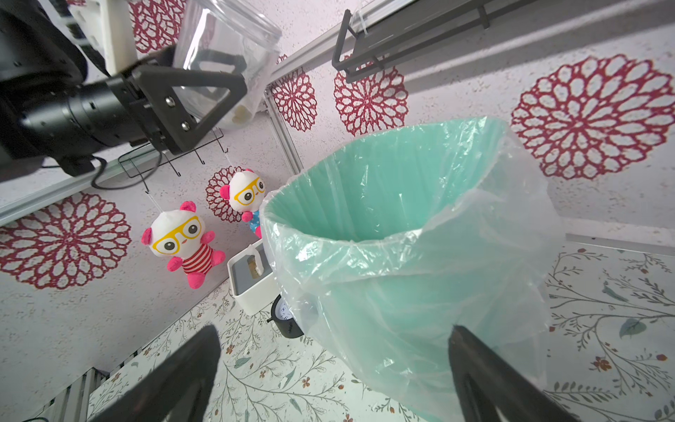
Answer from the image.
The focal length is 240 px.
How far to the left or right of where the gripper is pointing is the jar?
left by 9 centimeters
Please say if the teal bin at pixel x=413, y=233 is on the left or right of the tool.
right
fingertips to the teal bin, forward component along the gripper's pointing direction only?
4 centimeters
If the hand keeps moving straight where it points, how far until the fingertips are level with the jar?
18 centimeters
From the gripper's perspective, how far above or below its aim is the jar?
up by 12 centimeters
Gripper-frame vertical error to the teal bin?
up by 2 centimeters
